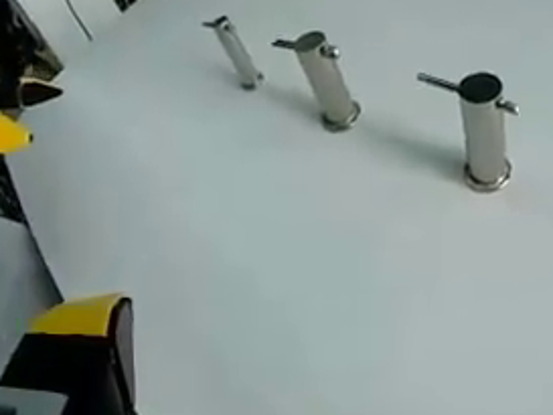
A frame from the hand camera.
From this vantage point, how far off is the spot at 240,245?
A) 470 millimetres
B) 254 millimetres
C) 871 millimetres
B
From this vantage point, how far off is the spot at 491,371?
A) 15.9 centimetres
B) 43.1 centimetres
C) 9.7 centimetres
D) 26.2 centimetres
A
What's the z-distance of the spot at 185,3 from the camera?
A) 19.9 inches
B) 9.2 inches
A
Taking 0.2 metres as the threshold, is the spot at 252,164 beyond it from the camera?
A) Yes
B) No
A
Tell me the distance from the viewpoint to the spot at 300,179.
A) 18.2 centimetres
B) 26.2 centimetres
B
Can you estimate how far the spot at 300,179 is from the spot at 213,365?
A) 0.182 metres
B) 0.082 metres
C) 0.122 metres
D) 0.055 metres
C
